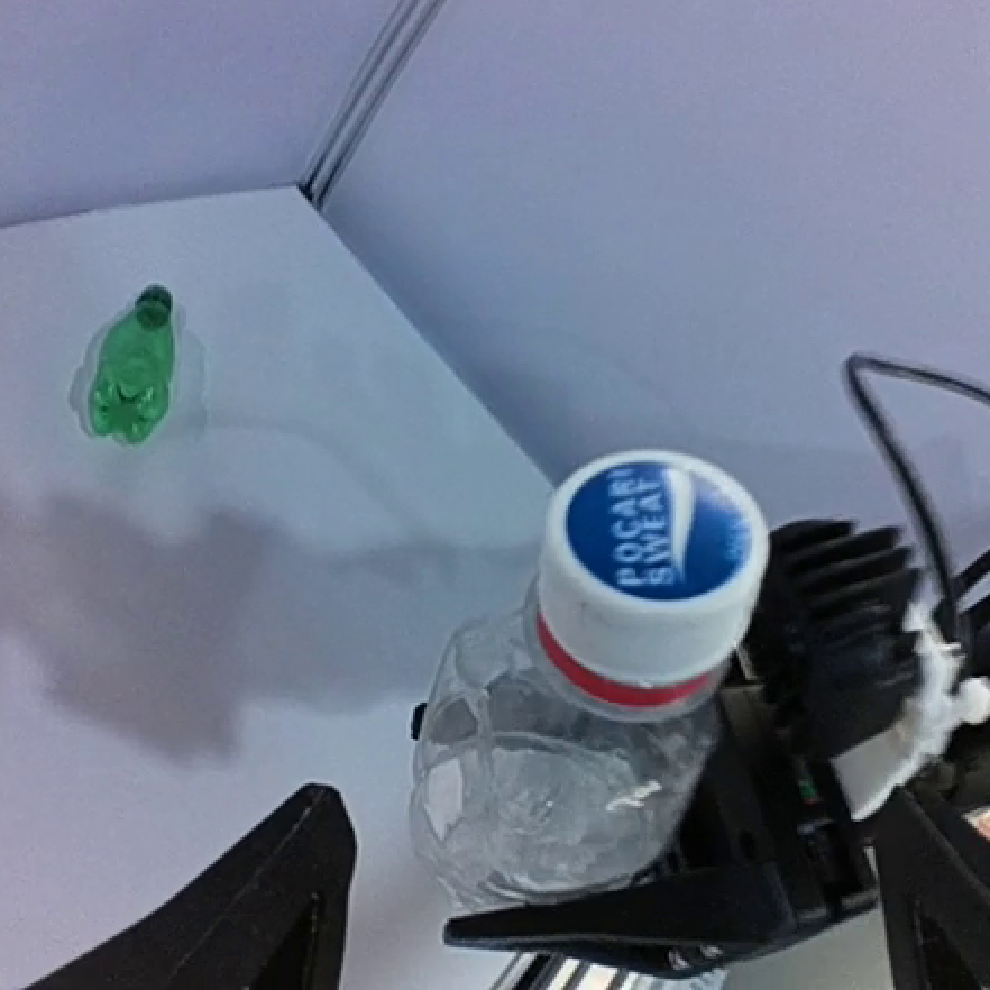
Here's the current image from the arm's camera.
As seen by the hand camera, should the hand move up or down to line up on the cap at (654, 542)? Use a full sentence.
The gripper, to aim squarely at the cap at (654, 542), must move in the image up.
Along the tool's pointing axis, how far past the tip is the cap at (654, 542)? A rough figure will do. Use a full sentence.
The approach-axis offset between the TCP and the cap at (654, 542) is 2 cm.
